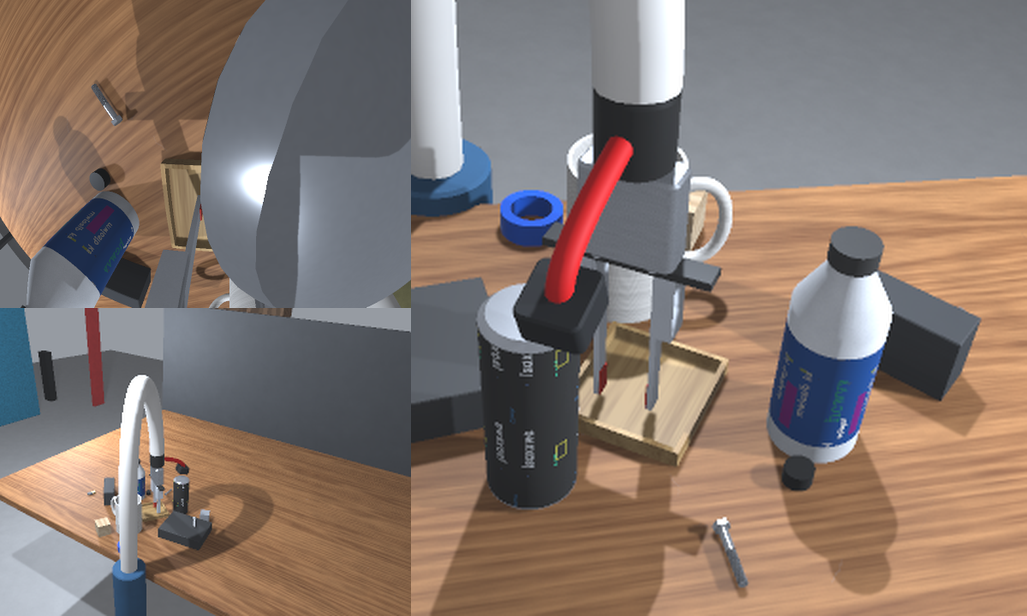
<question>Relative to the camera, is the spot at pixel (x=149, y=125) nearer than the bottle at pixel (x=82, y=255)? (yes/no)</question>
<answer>no</answer>
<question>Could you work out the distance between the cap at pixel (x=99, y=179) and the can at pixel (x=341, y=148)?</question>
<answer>I get 18.8 centimetres.</answer>
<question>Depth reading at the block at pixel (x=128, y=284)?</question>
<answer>That's 17.5 centimetres.</answer>
